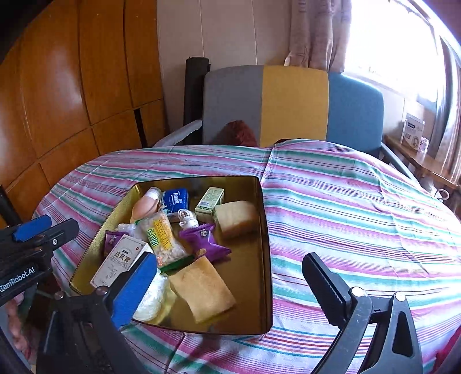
estimated depth of the small yellow sponge seen at <237, 218> (inches): 10.6
d(the small yellow sponge seen at <237, 218>, the purple packet seen at <200, 238>) (inches): 2.6
width (the small yellow sponge seen at <237, 218>) (inches): 2.5
